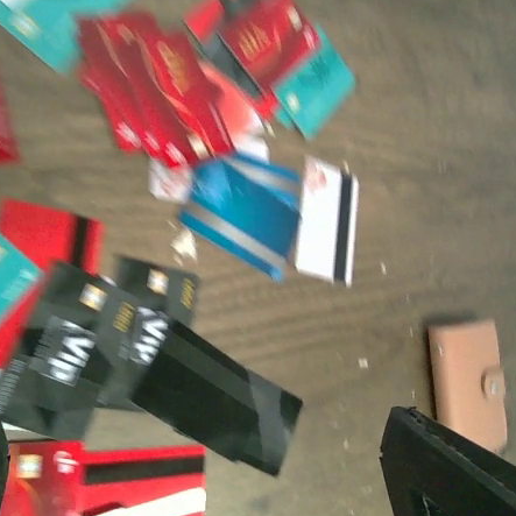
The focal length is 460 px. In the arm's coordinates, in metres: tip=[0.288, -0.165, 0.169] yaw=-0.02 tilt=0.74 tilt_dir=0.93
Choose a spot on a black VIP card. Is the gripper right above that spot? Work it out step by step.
Black VIP card: at (75, 337)
Spot straight below the gripper: (51, 380)
Error right in the image ~ 0.012 m
Error up in the image ~ 0.021 m
Image right, in the arm's axes = (cos(yaw), sin(yaw)) = (cos(-0.02), sin(-0.02)) = (1.000, -0.020)
Image up, in the arm's axes = (-sin(yaw), cos(yaw)) = (0.020, 1.000)
Move = error right * image right + error up * image up = 0.012 * (1.000, -0.020) + 0.021 * (0.020, 1.000) = (0.012, 0.021) m
Goal = tip + move = (0.288, -0.165) + (0.012, 0.021) = (0.300, -0.144) m
Distance to move = sqrt(0.012**2 + 0.021**2) = 0.024 m
Lined up (within 0.02 m)? 0.024 >= 0.02, so no
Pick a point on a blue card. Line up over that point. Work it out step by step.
Blue card: at (230, 210)
Spot straight below the gripper: (51, 380)
Error right in the image ~ 0.110 m
Error up in the image ~ 0.103 m
Image right, in the arm's axes = (cos(yaw), sin(yaw)) = (cos(-0.02), sin(-0.02)) = (1.000, -0.020)
Image up, in the arm's axes = (-sin(yaw), cos(yaw)) = (0.020, 1.000)
Move = error right * image right + error up * image up = 0.110 * (1.000, -0.020) + 0.103 * (0.020, 1.000) = (0.112, 0.101) m
Goal = tip + move = (0.288, -0.165) + (0.112, 0.101) = (0.400, -0.064) m
Distance to move = sqrt(0.112**2 + 0.101**2) = 0.151 m
Lined up already (within 0.02 m)? 0.151 >= 0.02, so no
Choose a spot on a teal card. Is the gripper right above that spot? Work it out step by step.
Teal card: at (316, 90)
Spot straight below the gripper: (51, 380)
Error right in the image ~ 0.189 m
Error up in the image ~ 0.208 m
Image right, in the arm's axes = (cos(yaw), sin(yaw)) = (cos(-0.02), sin(-0.02)) = (1.000, -0.020)
Image up, in the arm's axes = (-sin(yaw), cos(yaw)) = (0.020, 1.000)
Move = error right * image right + error up * image up = 0.189 * (1.000, -0.020) + 0.208 * (0.020, 1.000) = (0.193, 0.204) m
Goal = tip + move = (0.288, -0.165) + (0.193, 0.204) = (0.481, 0.039) m
Distance to move = sqrt(0.193**2 + 0.204**2) = 0.281 m
Lined up (within 0.02 m)? 0.281 >= 0.02, so no
